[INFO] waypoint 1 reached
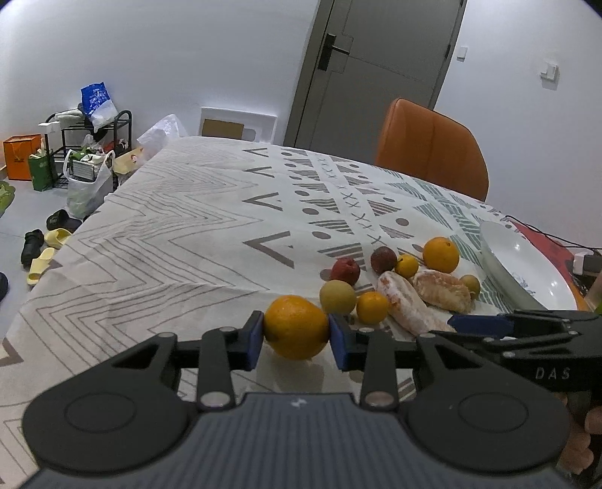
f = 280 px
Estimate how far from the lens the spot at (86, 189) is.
~113.8 centimetres.
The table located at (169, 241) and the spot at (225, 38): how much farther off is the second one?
~96.6 centimetres.
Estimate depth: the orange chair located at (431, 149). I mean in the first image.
~77.2 centimetres.
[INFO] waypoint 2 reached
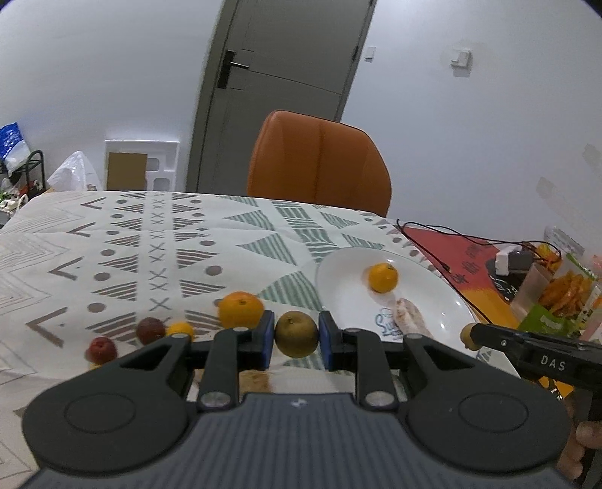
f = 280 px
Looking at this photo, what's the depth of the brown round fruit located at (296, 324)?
~13.2 centimetres.
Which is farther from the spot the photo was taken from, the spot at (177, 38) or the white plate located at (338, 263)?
The spot at (177, 38).
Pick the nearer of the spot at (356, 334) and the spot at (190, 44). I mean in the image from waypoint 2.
The spot at (356, 334).
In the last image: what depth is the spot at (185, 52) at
~113.4 centimetres.
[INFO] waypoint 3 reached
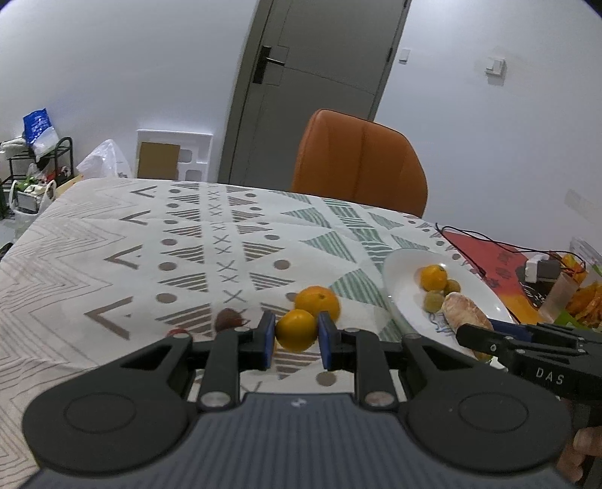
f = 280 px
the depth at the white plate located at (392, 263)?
~32.6 centimetres.
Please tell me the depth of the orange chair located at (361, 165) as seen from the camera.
~79.7 centimetres.
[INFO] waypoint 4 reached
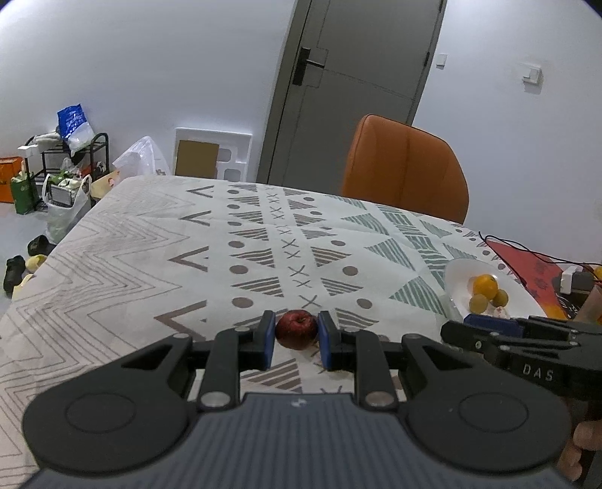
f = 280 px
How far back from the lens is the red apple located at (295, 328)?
~13.0 centimetres.
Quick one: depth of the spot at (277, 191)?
~46.1 centimetres.
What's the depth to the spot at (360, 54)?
~129.2 centimetres.
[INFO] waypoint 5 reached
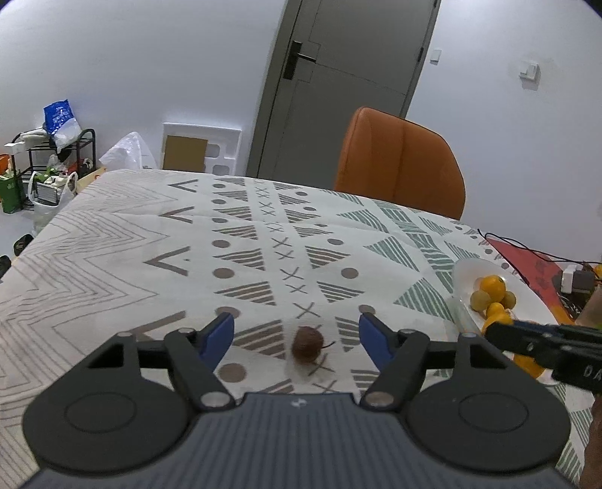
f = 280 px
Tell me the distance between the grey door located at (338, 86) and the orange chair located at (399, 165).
~94.8 centimetres.
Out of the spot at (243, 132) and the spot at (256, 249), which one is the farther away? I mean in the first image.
The spot at (243, 132).
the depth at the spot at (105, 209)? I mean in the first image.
~22.9 centimetres.
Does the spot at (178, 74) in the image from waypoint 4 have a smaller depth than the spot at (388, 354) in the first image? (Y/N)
N.
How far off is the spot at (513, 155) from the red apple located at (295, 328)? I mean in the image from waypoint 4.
~120.5 centimetres.
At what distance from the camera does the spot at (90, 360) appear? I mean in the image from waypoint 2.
~16.5 centimetres.
